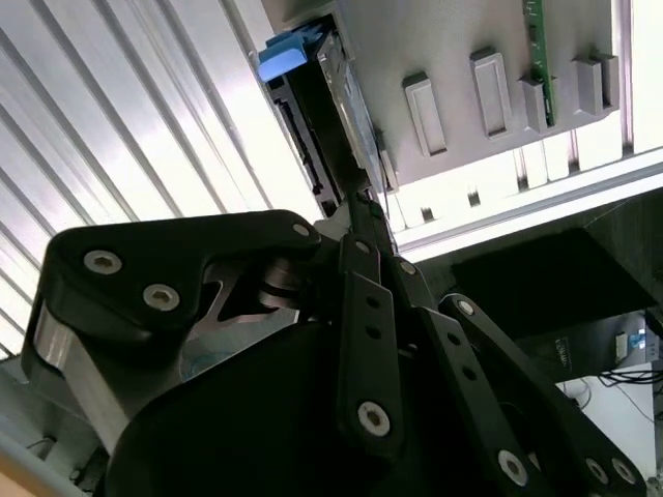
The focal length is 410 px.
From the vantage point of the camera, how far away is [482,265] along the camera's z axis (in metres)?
1.297

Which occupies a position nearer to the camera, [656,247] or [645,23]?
[645,23]

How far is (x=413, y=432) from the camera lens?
7.3 cm

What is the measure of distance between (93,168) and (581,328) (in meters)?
1.079

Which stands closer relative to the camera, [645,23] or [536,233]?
[645,23]

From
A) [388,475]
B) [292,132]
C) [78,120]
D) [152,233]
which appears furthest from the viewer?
[78,120]

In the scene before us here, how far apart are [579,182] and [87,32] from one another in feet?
1.261

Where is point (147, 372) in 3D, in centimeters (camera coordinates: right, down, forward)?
(-3.3, 2.3, 7.3)

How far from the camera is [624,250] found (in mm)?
1286

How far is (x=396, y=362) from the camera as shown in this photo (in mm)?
79

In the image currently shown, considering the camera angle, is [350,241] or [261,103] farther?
[261,103]

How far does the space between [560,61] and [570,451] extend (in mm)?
276

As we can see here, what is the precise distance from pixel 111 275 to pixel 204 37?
0.853 ft

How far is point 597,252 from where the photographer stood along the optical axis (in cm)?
113.9

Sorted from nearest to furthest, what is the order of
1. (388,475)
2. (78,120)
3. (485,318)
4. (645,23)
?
(388,475)
(485,318)
(645,23)
(78,120)

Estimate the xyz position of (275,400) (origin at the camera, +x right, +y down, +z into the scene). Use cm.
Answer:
(-0.9, 2.6, 6.9)

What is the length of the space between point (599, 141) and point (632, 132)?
24 mm

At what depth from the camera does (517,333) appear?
1049 millimetres

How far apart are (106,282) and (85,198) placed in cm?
33.0

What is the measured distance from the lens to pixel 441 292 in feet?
4.636

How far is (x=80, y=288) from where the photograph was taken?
0.226 feet

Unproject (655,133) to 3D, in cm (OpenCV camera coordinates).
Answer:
(24.3, -8.5, 30.4)

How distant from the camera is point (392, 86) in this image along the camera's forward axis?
0.933 feet
